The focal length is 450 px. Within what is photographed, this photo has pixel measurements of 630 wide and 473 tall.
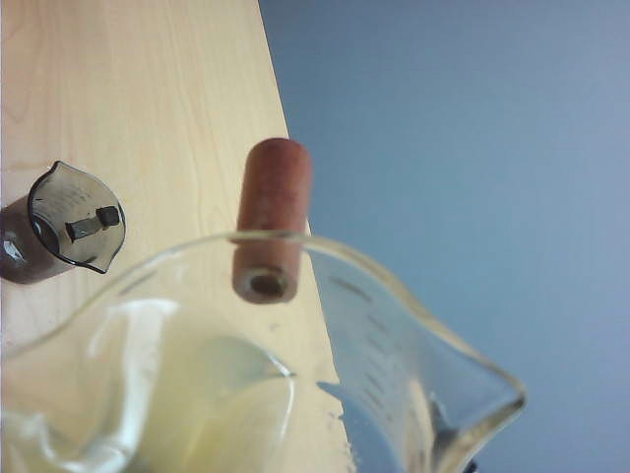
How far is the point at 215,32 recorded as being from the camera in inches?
22.36

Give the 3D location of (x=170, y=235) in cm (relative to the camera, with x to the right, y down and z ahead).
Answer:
(-13.4, 0.0, 40.2)

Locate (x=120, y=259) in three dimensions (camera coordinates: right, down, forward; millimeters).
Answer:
(-156, 19, 350)

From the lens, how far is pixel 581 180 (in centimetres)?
83.3

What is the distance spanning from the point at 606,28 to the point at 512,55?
16.3 cm

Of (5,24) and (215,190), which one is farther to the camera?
(215,190)

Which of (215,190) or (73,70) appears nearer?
(73,70)

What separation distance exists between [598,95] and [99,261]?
34.61 inches

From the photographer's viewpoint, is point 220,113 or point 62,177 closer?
point 62,177

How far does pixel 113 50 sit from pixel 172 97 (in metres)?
0.07

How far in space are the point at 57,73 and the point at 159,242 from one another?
15.2 cm

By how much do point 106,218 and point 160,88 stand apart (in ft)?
0.68

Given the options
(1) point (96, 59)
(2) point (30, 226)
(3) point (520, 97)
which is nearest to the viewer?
(2) point (30, 226)

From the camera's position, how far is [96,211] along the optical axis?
295 mm

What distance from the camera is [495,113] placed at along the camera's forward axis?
916 mm

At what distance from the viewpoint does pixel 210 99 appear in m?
0.52

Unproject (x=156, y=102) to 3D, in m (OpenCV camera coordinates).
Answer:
(-0.160, -0.128, 0.436)

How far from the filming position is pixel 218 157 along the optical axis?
1.634 feet

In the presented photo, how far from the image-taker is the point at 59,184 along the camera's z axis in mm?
269

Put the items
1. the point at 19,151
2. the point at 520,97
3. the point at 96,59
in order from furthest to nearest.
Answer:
the point at 520,97
the point at 96,59
the point at 19,151

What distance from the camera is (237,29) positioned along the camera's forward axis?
62.2cm

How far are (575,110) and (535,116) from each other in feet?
0.22

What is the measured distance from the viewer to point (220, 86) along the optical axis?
21.40 inches
